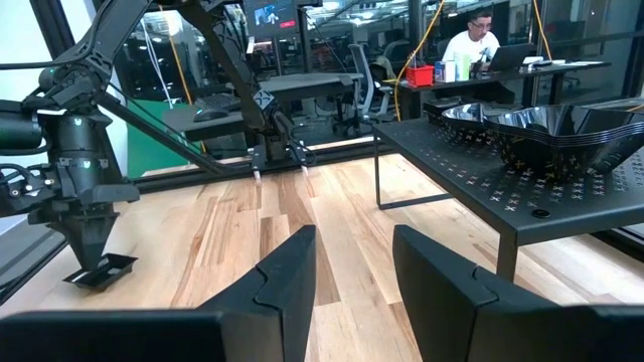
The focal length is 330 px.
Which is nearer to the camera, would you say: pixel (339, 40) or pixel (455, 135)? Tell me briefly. That's pixel (455, 135).
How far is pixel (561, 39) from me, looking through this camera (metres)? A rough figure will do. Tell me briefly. 3.3 metres.
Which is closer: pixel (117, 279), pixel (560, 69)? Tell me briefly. I'd say pixel (117, 279).
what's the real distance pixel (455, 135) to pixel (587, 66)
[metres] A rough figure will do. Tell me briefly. Roughly 3.3 metres.
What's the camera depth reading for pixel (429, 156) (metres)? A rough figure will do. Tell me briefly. The camera is 0.3 metres from pixel (429, 156).
